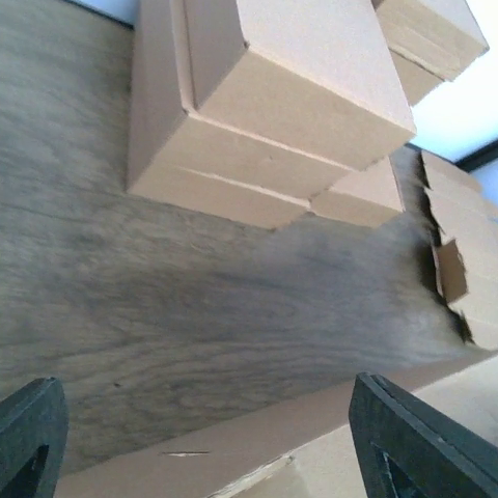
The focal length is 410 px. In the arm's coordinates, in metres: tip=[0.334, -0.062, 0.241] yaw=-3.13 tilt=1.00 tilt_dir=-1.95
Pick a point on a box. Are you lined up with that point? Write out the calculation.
Box: pixel (296, 73)
Spot straight below the gripper: (38, 435)
Error right in the picture ≈ 0.094 m
Error up in the picture ≈ 0.211 m
Picture right, in the arm's axes = (cos(yaw), sin(yaw)) = (cos(-3.13), sin(-3.13)) = (-1.000, -0.012)
Picture up, in the arm's axes = (-sin(yaw), cos(yaw)) = (0.012, -1.000)
Move = error right × picture right + error up × picture up = 0.094 × (-1.000, -0.012) + 0.211 × (0.012, -1.000) = (-0.091, -0.212) m
Goal = tip + move = (0.334, -0.062) + (-0.091, -0.212) = (0.243, -0.274) m
Length of the move = √((-0.091)² + (-0.212)²) = 0.231 m
Lined up (within 0.02 m)? 0.231 ≥ 0.02, so no
